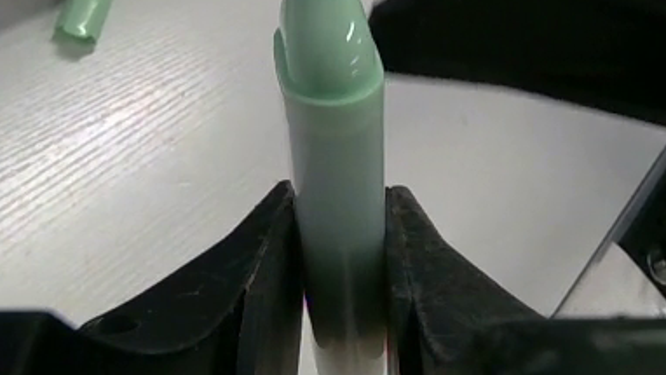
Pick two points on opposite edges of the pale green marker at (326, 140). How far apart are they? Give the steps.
Actual size ≈ 1.3 cm
Opposite edges: (291, 145), (383, 133)
Size in pixels = sqrt((383 - 291)^2 + (145 - 133)^2) = 93 px
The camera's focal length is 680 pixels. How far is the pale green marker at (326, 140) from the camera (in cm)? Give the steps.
Distance from the camera = focal length * actual size / size in pixels = 680 * 1.3 / 93 = 9.5 cm
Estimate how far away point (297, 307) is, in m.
0.083
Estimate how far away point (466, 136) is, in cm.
50.9
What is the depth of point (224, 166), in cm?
40.7
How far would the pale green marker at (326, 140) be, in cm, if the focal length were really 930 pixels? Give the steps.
Distance from the camera = focal length * actual size / size in pixels = 930 * 1.3 / 93 = 13.0 cm
